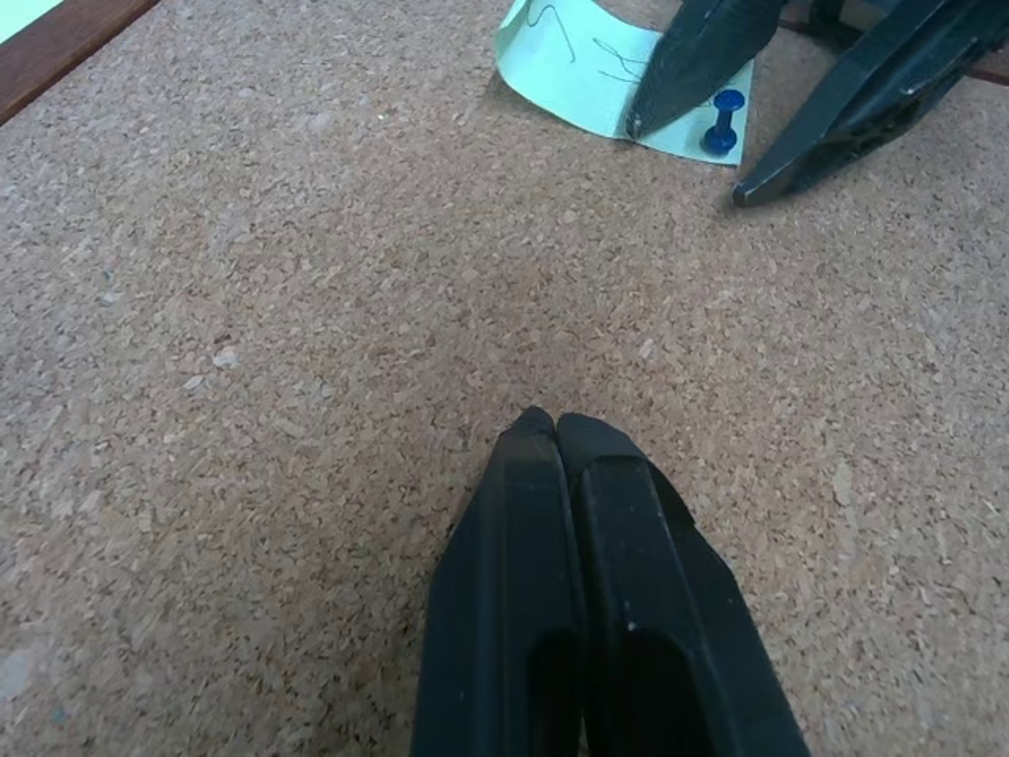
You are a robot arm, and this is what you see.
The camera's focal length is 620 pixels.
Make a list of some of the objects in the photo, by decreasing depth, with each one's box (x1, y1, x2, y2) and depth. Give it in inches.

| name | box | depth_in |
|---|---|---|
| light green paper note | [495, 0, 752, 166] | 6.4 |
| blue push pin | [702, 88, 746, 156] | 5.7 |
| cork board | [0, 0, 1009, 757] | 4.7 |

